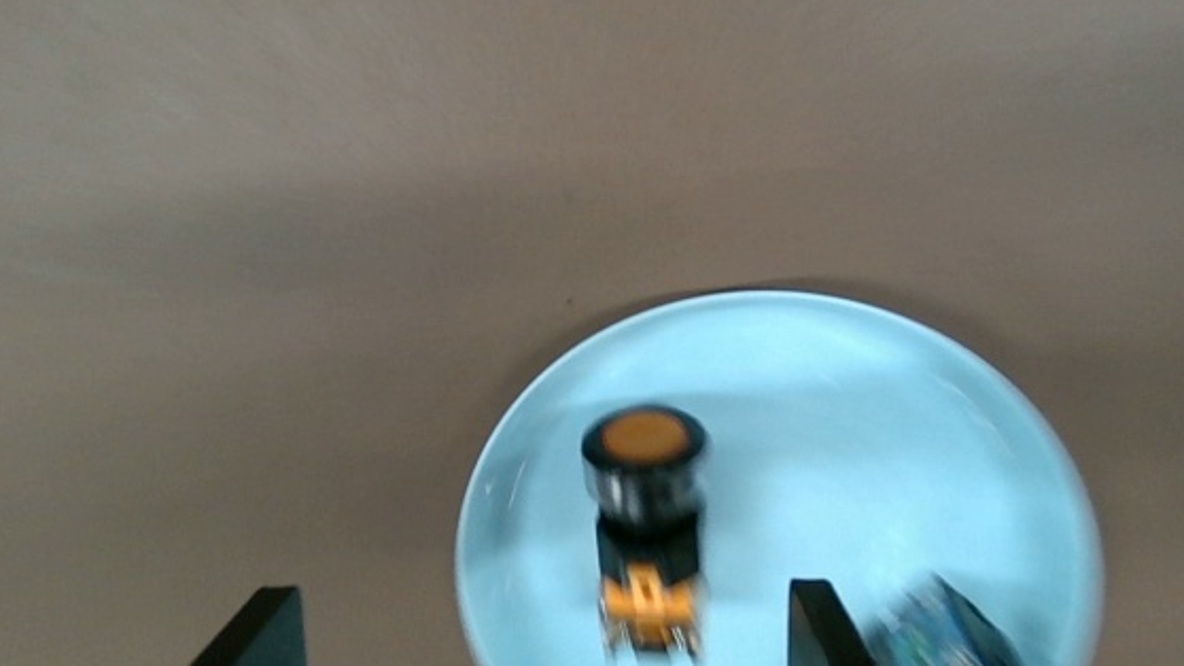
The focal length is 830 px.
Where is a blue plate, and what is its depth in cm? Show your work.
Location: (877, 461)
Endpoints: (463, 612), (1065, 457)
Size in the image = sqrt((1065 - 463)**2 + (612 - 457)**2) = 622 px
Actual size ~ 18.5 cm
Distance = focal length * actual size / size in the image = 830 * 18.5 / 622 = 24.7 cm
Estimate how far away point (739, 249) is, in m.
0.237
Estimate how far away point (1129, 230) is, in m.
0.221
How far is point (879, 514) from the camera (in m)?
0.248
